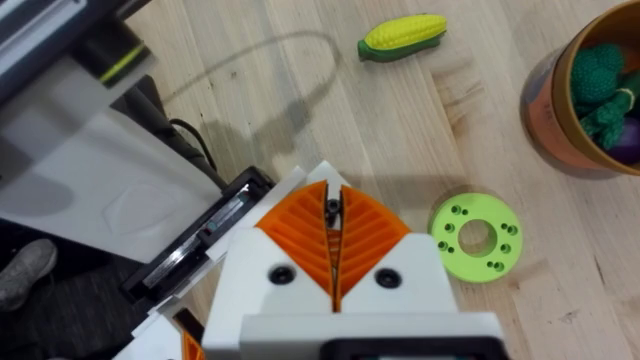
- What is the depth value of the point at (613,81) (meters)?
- 0.281 m
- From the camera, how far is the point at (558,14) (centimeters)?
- 33.1 cm
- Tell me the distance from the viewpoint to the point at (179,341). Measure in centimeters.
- 21.5 cm
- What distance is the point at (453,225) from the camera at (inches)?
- 13.1 in
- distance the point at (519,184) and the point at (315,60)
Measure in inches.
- 8.8 in
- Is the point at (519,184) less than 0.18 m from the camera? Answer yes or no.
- no
